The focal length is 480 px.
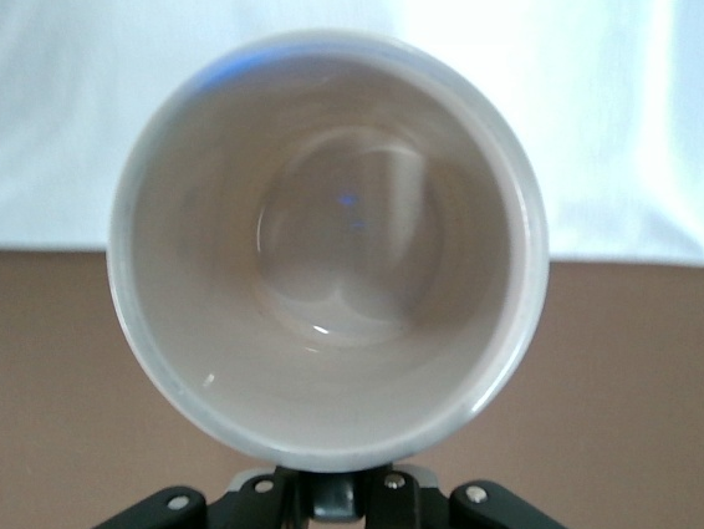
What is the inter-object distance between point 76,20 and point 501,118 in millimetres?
200

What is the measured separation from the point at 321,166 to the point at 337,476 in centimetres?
10.7

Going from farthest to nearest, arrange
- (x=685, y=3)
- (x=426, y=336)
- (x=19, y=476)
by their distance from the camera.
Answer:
(x=19, y=476) → (x=685, y=3) → (x=426, y=336)

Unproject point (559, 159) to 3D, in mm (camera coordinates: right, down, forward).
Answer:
(103, -52, 235)

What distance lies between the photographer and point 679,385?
0.817 feet

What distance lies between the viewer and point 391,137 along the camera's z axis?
172 mm

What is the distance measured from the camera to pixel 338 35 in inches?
4.86

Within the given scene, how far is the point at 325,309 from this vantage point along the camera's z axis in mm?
185

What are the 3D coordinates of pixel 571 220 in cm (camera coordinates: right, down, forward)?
(11.1, -2.2, 23.9)

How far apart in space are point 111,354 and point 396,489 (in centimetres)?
18.7

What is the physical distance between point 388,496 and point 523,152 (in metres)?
0.12

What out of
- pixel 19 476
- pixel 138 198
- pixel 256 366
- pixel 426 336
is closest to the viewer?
pixel 138 198

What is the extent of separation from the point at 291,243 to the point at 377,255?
3.3cm

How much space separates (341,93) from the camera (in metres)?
0.14

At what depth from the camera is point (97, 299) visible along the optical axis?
0.798ft

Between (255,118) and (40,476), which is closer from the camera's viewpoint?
(255,118)

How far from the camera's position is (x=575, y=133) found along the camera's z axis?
234 millimetres

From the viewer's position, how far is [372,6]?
8.97 inches

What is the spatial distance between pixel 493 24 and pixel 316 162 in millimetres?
123

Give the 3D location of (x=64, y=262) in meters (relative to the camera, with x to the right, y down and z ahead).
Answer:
(-0.141, -0.001, 0.241)

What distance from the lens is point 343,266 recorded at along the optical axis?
0.617 feet

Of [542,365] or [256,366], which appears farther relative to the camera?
[542,365]
